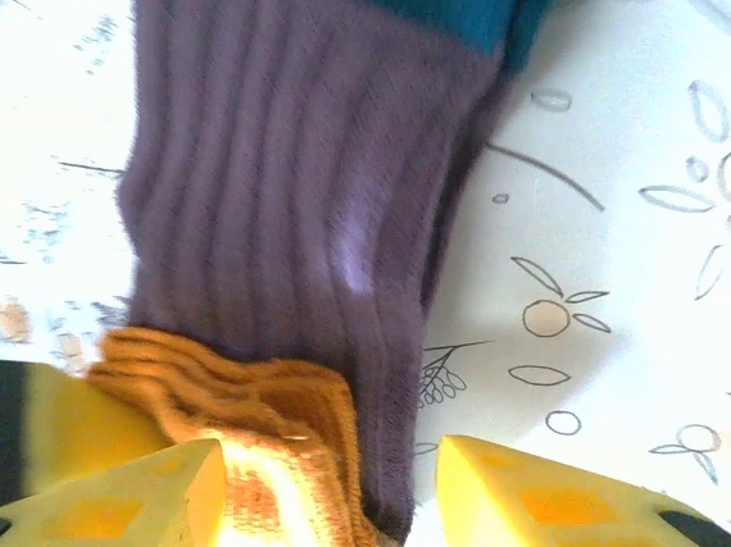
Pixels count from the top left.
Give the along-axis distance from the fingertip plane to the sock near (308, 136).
3.6 centimeters

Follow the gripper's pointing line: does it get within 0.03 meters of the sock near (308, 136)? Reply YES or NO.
NO

